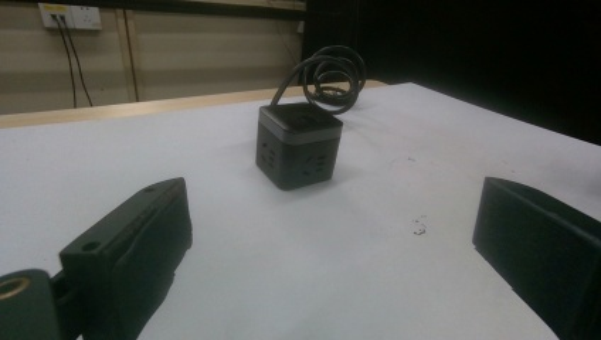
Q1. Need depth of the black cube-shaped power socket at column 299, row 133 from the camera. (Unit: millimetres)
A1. ~244 millimetres

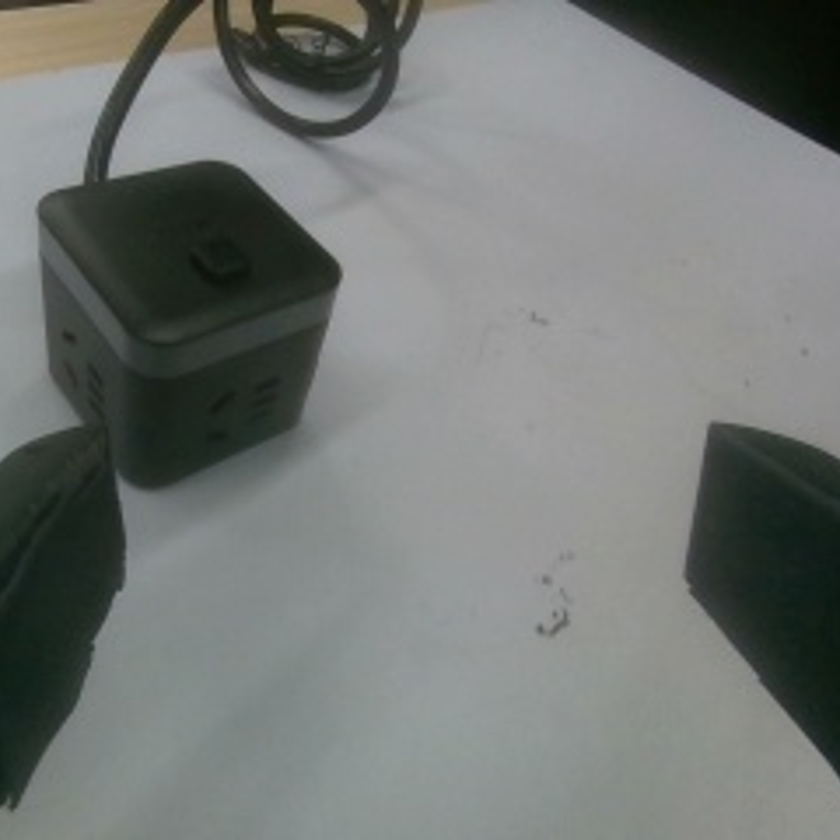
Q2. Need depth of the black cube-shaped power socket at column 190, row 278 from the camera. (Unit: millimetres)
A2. ~176 millimetres

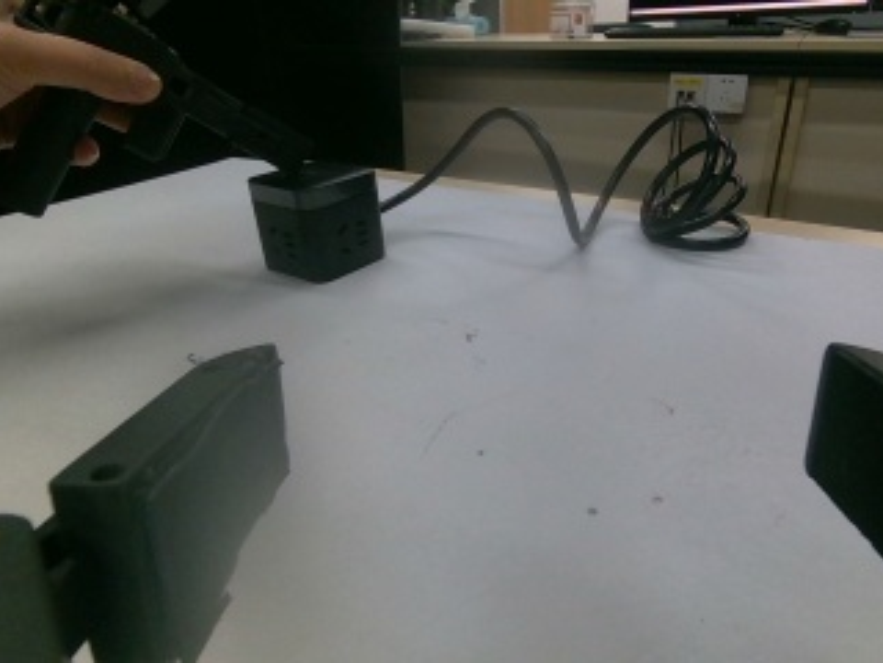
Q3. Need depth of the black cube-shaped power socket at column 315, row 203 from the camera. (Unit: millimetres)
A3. ~334 millimetres

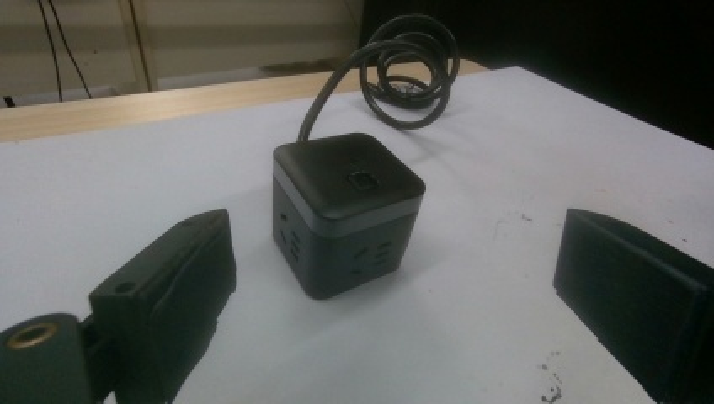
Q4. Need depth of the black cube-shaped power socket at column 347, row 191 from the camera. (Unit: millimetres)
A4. ~161 millimetres

